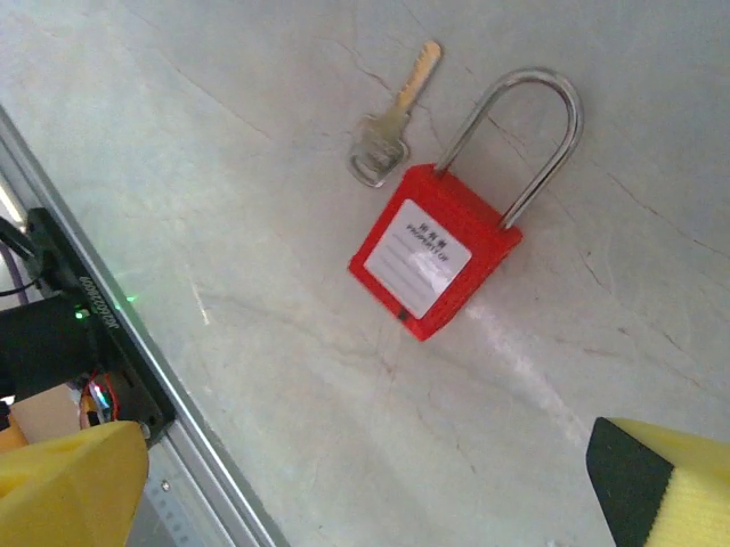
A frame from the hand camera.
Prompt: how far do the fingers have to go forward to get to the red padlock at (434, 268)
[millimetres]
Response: Roughly 59 millimetres.

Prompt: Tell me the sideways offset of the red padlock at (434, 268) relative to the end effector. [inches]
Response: Right: 0.8 inches.

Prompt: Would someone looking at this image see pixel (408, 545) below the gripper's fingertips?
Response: Yes.

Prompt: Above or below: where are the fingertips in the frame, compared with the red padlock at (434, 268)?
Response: Below.

